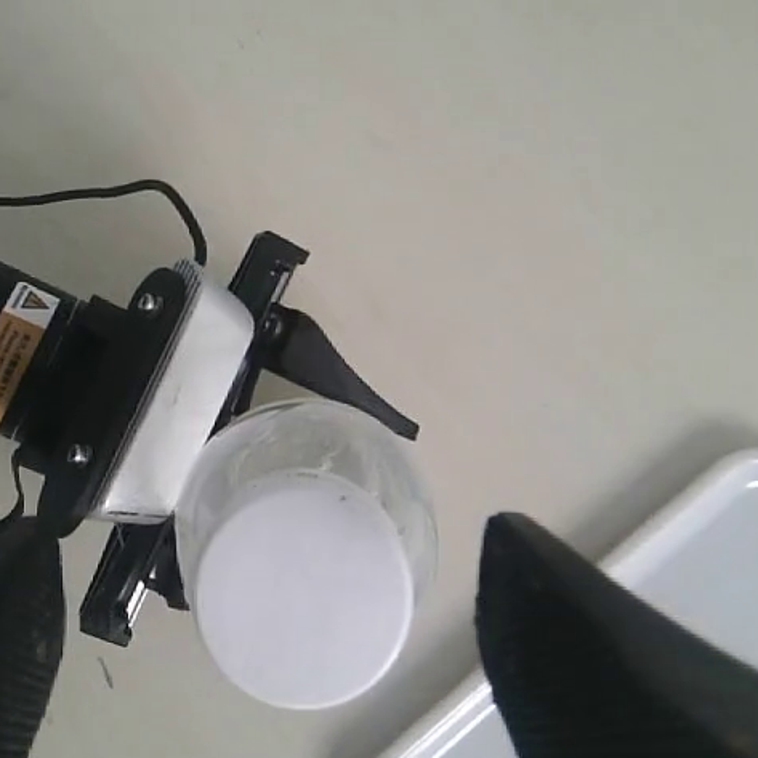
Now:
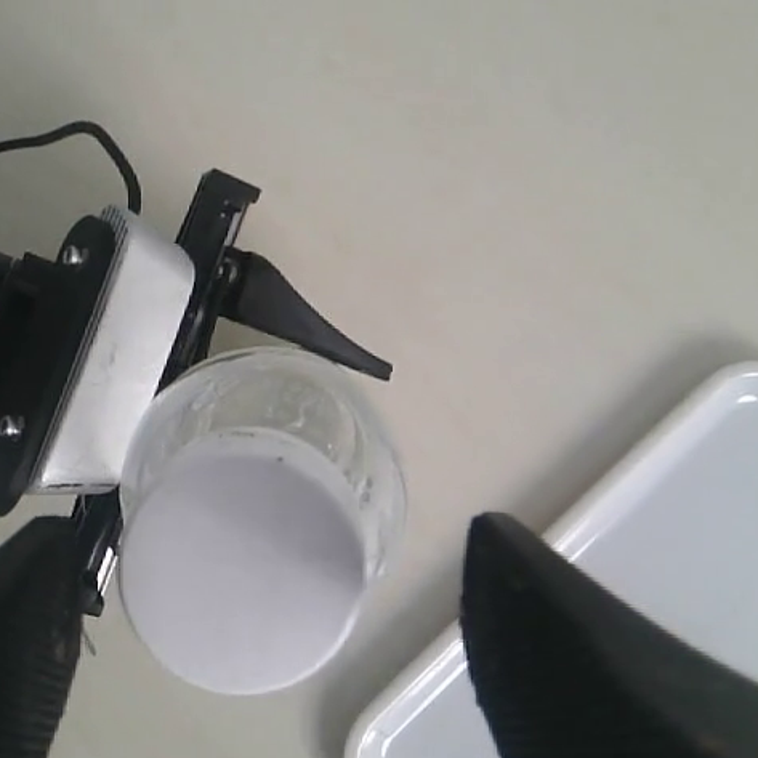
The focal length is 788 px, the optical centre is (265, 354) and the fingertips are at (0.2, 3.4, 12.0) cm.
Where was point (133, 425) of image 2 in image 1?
[190, 462]
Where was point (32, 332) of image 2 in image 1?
[103, 369]
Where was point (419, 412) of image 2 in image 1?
[444, 470]
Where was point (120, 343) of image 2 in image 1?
[184, 386]
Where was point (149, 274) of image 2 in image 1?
[215, 324]
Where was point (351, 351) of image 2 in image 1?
[382, 409]
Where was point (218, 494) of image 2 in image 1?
[286, 522]
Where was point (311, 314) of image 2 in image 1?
[347, 372]
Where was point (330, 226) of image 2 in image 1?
[367, 291]
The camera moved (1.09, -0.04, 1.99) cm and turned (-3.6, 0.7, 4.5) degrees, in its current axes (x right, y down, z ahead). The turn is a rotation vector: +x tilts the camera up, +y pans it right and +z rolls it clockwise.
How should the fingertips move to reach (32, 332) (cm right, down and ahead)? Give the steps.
Same point in image 1: (103, 369)
Lens distortion: small
With the camera's turn undone = (103, 369) rotated by (3.6, -0.7, -4.5) degrees = (93, 333)
Parallax in x = 93 - 32 = 61 px
Pixels from centre = 93 - 265 = -172 px
Depth = (focal length * move right - pixels from centre * move ahead) / parallax = (788 * 1.09 - (-172) * 1.99) / 61 = (858.92 - (-342.28)) / 61 = 1201.2 / 61 = 19.7 cm
Right of the camera = (x - centre x) * depth / focal length = (32 - 265) * 19.7 / 788 = -5.8 cm
Down from the camera = (y - centre y) * depth / focal length = (332 - 354) * 19.7 / 788 = -0.5 cm
Offset = (right, down, depth) - fingertips = (-5.8, -0.5, 19.7) - (0.2, 3.4, 12.0) = (-6.0, -3.9, 7.7) cm
Between the fingers? no
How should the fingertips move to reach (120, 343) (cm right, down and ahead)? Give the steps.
Same point in image 1: (184, 386)
Lens distortion: small
With the camera's turn undone = (184, 386) rotated by (3.6, -0.7, -4.5) degrees = (175, 343)
Parallax in x = 175 - 120 = 55 px
Pixels from centre = 175 - 265 = -90 px
Depth = (focal length * move right - pixels from centre * move ahead) / parallax = (788 * 1.09 - (-90) * 1.99) / 55 = (858.92 - (-179.1)) / 55 = 1038.02 / 55 = 18.9 cm
Right of the camera = (x - centre x) * depth / focal length = (120 - 265) * 18.9 / 788 = -3.5 cm
Down from the camera = (y - centre y) * depth / focal length = (343 - 354) * 18.9 / 788 = -0.3 cm
Offset = (right, down, depth) - fingertips = (-3.5, -0.3, 18.9) - (0.2, 3.4, 12.0) = (-3.7, -3.7, 6.9) cm
Between the fingers? no
